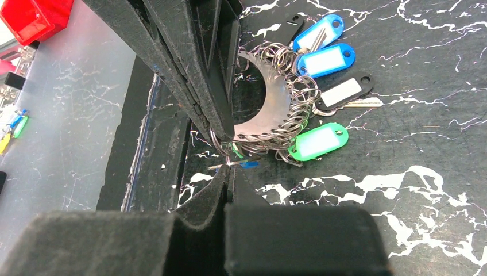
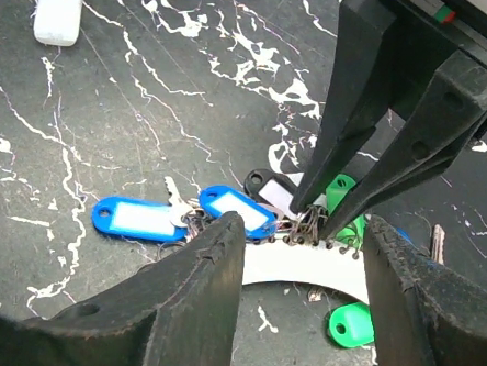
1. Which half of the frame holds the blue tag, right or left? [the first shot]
right
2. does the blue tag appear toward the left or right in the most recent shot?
left
